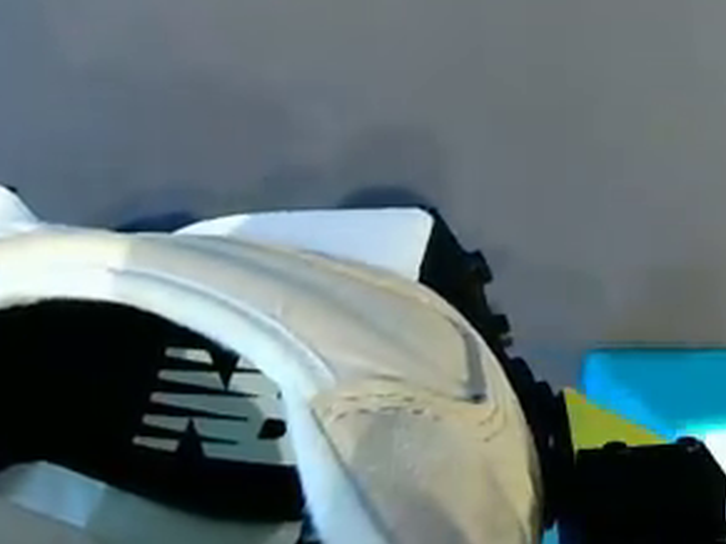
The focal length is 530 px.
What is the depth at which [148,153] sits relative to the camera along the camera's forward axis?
34.8 cm

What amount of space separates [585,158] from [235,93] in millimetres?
243

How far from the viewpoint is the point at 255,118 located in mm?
338

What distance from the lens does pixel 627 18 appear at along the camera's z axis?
304 mm

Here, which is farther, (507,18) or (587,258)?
(587,258)

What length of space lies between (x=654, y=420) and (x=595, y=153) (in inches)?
7.31

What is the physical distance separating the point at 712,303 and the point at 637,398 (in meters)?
0.14

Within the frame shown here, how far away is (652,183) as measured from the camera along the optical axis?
0.33 meters

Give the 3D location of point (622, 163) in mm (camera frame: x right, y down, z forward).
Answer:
(177, -74, 324)

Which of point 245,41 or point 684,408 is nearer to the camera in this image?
point 684,408

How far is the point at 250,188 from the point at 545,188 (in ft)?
0.65

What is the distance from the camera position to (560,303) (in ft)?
1.13

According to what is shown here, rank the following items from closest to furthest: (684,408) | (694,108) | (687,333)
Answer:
(684,408) < (694,108) < (687,333)

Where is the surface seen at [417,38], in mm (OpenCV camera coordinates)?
(31, -152, 320)

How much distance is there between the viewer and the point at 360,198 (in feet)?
1.12

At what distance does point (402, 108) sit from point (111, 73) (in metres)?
0.22

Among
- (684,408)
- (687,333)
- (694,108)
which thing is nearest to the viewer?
(684,408)

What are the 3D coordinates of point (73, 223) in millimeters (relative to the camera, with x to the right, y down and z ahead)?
(-229, -27, 364)

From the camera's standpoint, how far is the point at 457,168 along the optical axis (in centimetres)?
33.4

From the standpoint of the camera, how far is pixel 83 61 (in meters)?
0.34

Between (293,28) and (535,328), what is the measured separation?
0.26 m

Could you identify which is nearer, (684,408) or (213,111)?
(684,408)

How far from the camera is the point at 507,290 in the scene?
347 millimetres
